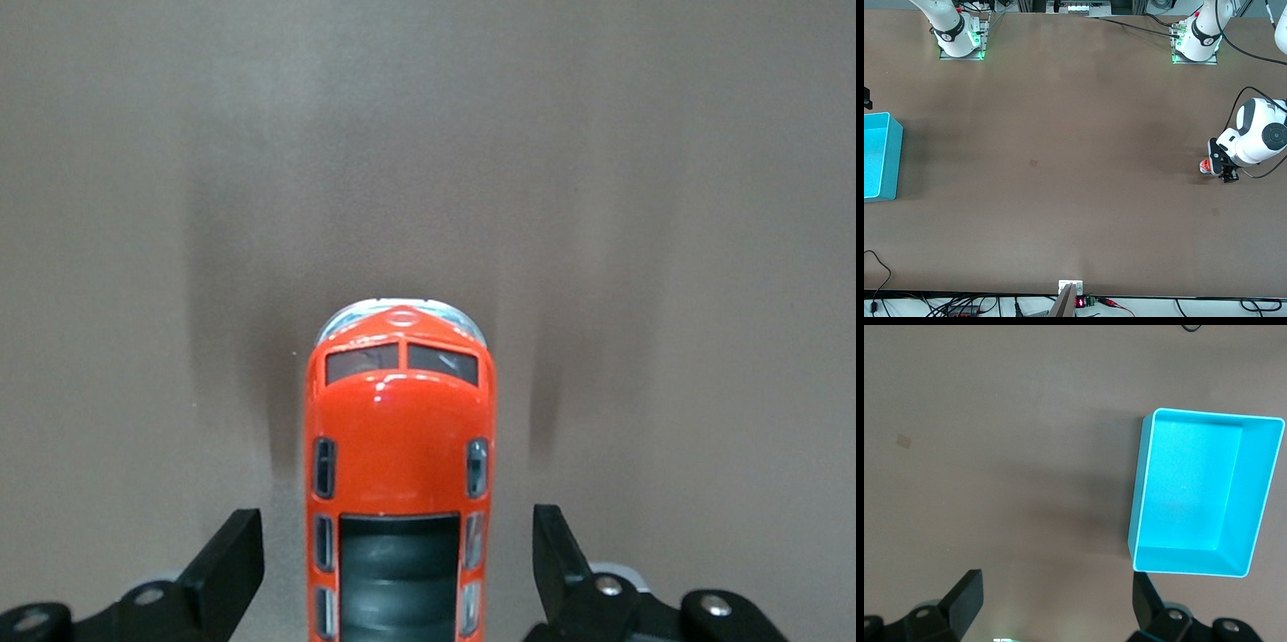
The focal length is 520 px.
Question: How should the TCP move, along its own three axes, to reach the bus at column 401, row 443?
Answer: 0 centimetres right; 4 centimetres up; 5 centimetres back

